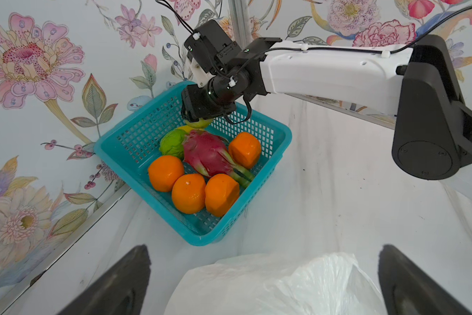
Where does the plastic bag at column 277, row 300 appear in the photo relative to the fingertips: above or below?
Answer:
Below
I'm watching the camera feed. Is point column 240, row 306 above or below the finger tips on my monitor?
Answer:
Below
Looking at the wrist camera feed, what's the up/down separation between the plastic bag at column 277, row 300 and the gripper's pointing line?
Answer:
Down: 91 millimeters
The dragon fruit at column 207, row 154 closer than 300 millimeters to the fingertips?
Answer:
No
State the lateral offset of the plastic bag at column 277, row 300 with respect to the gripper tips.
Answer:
Right: 11 millimeters
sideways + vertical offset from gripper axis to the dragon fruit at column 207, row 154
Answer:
Left: 110 millimeters and down: 179 millimeters
